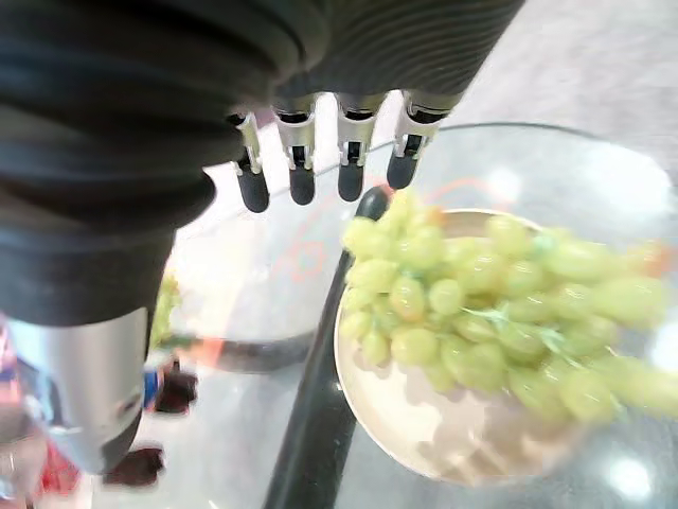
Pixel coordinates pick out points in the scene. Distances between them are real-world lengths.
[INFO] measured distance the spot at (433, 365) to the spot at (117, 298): 0.188 metres
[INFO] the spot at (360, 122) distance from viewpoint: 0.149 metres
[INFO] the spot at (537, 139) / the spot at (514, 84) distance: 0.618 metres
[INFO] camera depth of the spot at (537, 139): 0.296 metres
